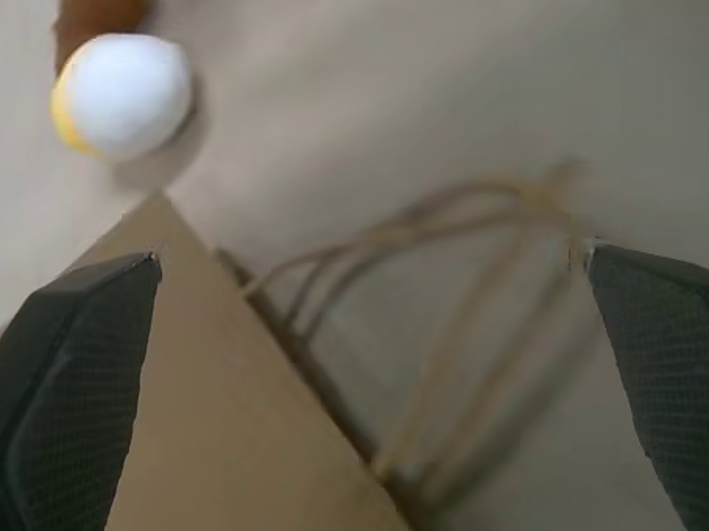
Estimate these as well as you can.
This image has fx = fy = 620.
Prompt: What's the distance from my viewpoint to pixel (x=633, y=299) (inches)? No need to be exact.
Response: approx. 4 in

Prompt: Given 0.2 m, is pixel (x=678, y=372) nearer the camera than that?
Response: yes

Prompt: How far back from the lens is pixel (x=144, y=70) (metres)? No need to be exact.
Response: approx. 0.28 m

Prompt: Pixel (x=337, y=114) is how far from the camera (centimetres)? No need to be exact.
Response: approx. 24 cm

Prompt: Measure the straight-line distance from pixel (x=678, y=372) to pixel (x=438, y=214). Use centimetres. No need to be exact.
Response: approx. 12 cm

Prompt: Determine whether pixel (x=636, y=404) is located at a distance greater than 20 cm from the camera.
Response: no

